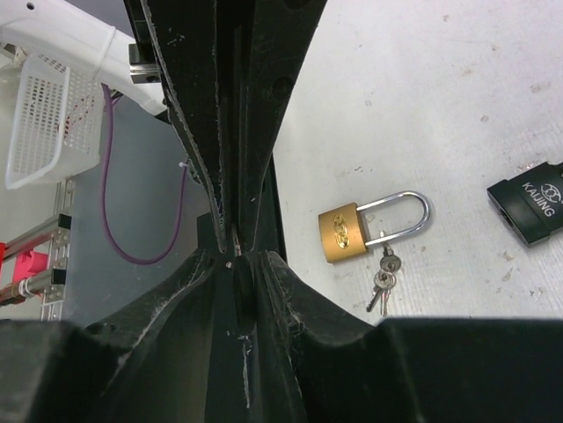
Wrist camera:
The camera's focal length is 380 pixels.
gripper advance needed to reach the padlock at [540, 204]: 4.5 inches
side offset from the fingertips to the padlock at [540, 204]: right by 9.5 inches
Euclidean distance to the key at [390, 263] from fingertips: 11.2 inches
